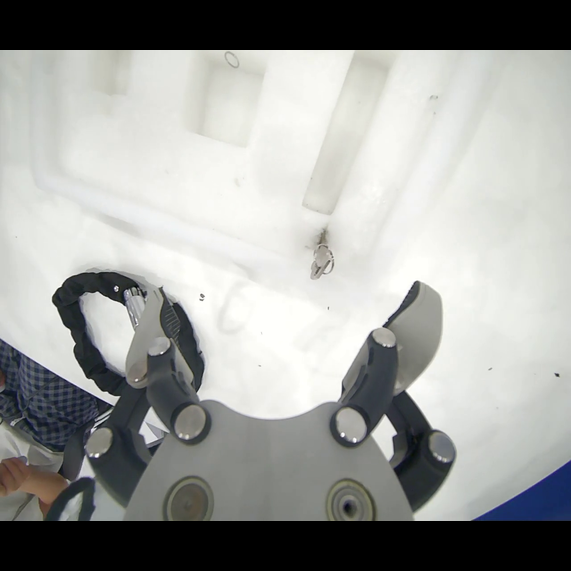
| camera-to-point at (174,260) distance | 0.22 meters |
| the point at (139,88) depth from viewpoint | 0.14 meters |
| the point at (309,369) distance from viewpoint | 0.24 meters |
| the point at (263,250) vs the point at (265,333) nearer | the point at (263,250) |
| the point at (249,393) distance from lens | 0.28 meters |
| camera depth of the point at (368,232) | 0.14 meters |
